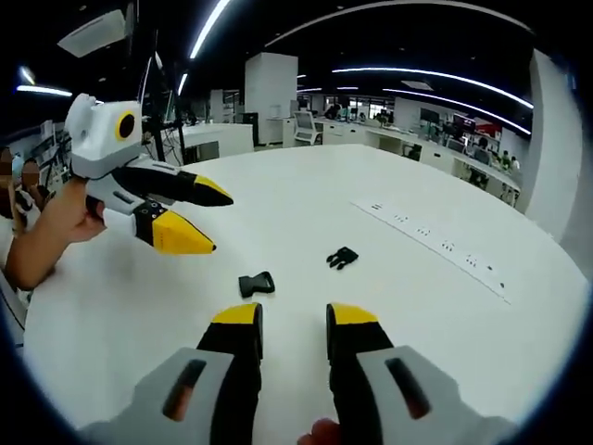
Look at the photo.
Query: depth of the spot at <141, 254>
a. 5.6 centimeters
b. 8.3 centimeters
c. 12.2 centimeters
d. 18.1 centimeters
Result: d.
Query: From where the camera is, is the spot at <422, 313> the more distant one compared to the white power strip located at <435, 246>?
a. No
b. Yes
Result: a.
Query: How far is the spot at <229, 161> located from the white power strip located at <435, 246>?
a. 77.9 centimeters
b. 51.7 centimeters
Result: b.
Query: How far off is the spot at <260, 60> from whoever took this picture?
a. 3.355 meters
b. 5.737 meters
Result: a.
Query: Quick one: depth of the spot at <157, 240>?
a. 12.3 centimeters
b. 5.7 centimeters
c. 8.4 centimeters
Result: a.
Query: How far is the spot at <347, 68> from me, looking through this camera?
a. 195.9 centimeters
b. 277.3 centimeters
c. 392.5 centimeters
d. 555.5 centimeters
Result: c.
